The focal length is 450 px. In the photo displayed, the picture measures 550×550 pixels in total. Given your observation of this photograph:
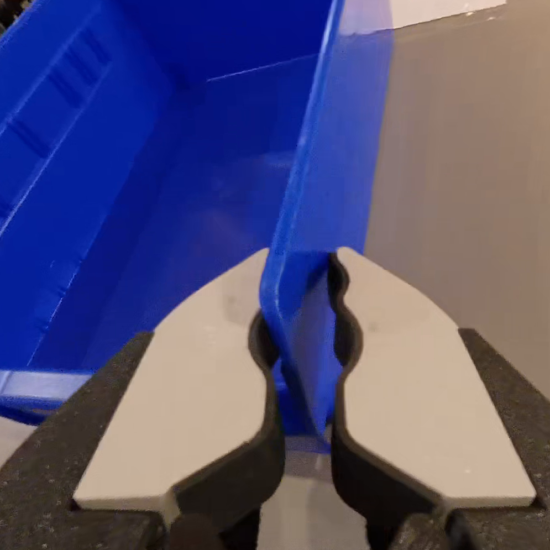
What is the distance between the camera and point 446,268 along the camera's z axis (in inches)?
7.55

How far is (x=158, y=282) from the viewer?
260 millimetres

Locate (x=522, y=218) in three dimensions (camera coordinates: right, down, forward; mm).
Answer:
(110, -24, 190)

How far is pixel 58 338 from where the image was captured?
0.261 m

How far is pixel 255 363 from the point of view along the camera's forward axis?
8.6 cm

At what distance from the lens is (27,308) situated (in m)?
0.259

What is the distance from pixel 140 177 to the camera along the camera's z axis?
326 millimetres

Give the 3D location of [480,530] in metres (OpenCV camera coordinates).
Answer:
(0.028, 0.034, 0.056)

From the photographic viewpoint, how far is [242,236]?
0.830 feet

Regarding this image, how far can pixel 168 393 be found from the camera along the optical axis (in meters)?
0.080

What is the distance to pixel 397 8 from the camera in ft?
1.064
